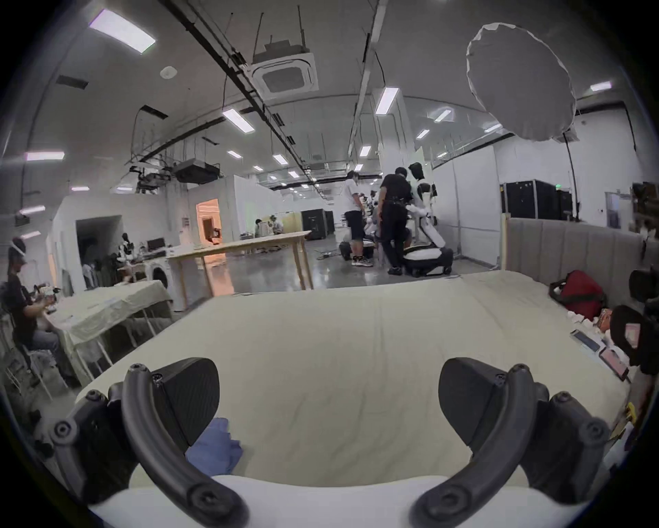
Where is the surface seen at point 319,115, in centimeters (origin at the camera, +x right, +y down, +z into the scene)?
(-36.3, -534.6, 568.1)

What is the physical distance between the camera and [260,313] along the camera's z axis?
2.868 ft

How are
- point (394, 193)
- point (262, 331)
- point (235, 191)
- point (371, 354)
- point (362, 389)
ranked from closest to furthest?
point (362, 389)
point (371, 354)
point (262, 331)
point (394, 193)
point (235, 191)

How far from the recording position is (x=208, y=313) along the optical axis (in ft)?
2.991

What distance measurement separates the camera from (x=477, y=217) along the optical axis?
239.4cm

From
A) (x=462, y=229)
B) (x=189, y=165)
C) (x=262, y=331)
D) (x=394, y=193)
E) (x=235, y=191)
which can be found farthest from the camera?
(x=235, y=191)

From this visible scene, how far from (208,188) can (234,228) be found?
2017 millimetres

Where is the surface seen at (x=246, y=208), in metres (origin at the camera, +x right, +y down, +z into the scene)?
(-3.181, -2.136, 6.878)

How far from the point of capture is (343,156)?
794.4 centimetres

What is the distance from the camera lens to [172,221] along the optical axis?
569.4cm

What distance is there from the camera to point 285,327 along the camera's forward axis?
72.5 cm

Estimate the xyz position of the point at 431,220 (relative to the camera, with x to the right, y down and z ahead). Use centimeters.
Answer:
(139.1, -60.4, 238.8)

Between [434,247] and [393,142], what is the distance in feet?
14.596

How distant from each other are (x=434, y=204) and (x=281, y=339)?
13.674 ft

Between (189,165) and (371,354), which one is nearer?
(371,354)

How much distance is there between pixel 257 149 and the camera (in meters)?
6.743

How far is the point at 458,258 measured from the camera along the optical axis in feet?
9.958

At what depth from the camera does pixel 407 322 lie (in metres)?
0.647

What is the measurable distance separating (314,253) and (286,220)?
2.825 m

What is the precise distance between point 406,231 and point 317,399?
114.59 inches

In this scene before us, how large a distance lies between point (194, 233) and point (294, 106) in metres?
6.045

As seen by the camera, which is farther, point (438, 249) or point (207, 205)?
point (207, 205)
